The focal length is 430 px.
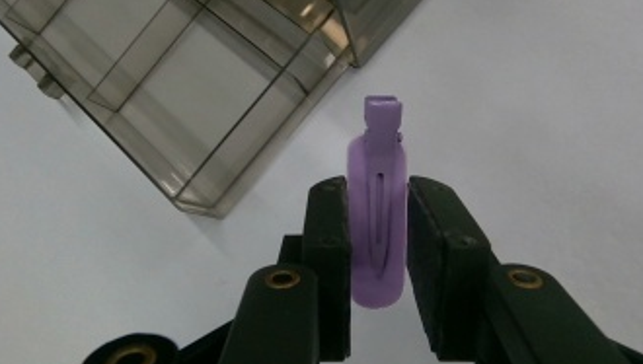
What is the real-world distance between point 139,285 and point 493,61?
175 millimetres

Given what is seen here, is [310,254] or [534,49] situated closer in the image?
[310,254]

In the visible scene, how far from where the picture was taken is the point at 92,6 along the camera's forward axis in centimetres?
22.5

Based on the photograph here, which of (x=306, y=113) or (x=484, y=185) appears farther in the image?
(x=306, y=113)

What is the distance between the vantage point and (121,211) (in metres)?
0.196

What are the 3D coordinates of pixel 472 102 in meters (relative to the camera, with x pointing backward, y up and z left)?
(-0.166, 0.032, -0.060)

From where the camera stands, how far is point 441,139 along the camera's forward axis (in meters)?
0.166

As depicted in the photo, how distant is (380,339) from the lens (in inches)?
6.12

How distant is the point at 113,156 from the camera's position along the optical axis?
20.3cm

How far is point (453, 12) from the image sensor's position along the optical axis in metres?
0.176

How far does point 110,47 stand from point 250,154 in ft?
0.322

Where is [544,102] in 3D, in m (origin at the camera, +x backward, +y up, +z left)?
(-0.159, 0.031, -0.086)

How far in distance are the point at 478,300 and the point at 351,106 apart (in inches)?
4.67

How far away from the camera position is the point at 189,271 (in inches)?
7.11

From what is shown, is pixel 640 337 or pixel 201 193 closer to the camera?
pixel 640 337

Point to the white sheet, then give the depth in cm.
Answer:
[616, 104], 15.2 cm

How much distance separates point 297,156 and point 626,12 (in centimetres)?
14.2

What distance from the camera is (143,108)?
0.203 m
